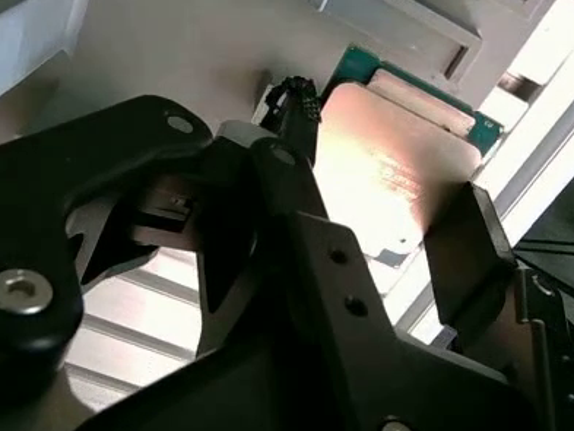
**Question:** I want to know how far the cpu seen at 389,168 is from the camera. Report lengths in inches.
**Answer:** Depth: 5.9 inches.

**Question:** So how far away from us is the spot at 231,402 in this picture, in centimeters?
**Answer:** It's roughly 7.0 centimeters from the lens.

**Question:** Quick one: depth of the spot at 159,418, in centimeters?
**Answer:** About 6.5 centimeters.

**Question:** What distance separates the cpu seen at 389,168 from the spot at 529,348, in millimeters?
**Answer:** Somewhere around 66 millimeters.

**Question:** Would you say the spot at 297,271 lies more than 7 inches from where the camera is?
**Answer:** no

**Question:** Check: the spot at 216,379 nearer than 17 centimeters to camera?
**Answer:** yes

